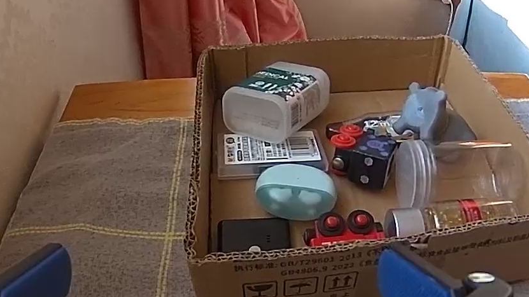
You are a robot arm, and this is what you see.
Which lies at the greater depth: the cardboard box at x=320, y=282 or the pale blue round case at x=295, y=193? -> pale blue round case
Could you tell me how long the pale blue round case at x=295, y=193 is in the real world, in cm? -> 5.9
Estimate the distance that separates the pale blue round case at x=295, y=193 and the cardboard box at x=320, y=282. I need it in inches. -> 3.1
